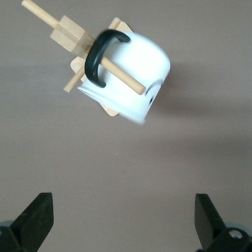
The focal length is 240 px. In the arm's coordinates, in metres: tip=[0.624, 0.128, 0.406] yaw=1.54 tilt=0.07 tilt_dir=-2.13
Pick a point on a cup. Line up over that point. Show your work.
Cup: at (145, 61)
Where the gripper would land: (145, 132)
Gap right in the picture ≈ 0.011 m
Gap up in the picture ≈ 0.115 m
Picture right, in the arm's axes = (cos(yaw), sin(yaw)) = (cos(1.54), sin(1.54)) = (0.031, 1.000)
Picture up, in the arm's axes = (-sin(yaw), cos(yaw)) = (-1.000, 0.031)
Move = gap right × picture right + gap up × picture up = 0.011 × (0.031, 1.000) + 0.115 × (-1.000, 0.031) = (-0.115, 0.015) m
Goal = tip + move = (0.624, 0.128) + (-0.115, 0.015) = (0.509, 0.143) m
Distance to move = √((-0.115)² + 0.015²) = 0.116 m
Already lined up (within 0.02 m)? 0.116 ≥ 0.02, so no
